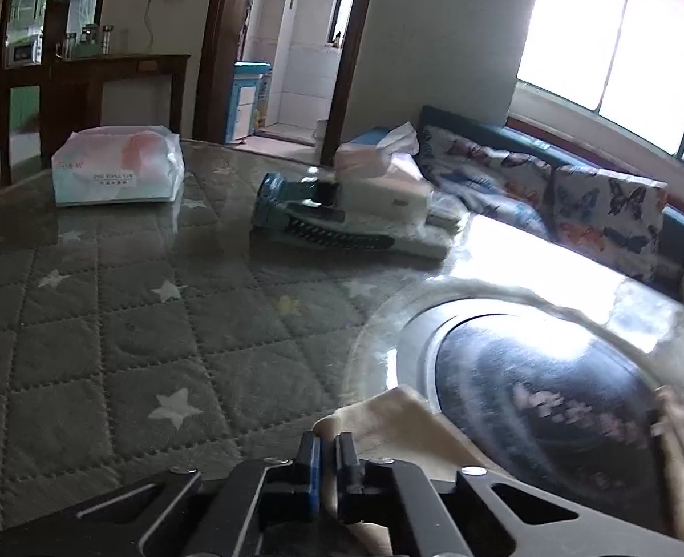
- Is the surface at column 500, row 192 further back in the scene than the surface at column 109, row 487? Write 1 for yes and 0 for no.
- 1
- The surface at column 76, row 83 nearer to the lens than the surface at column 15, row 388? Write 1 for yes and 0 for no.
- 0
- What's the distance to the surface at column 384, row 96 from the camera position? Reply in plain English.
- The surface at column 384, row 96 sits 196.3 centimeters from the camera.
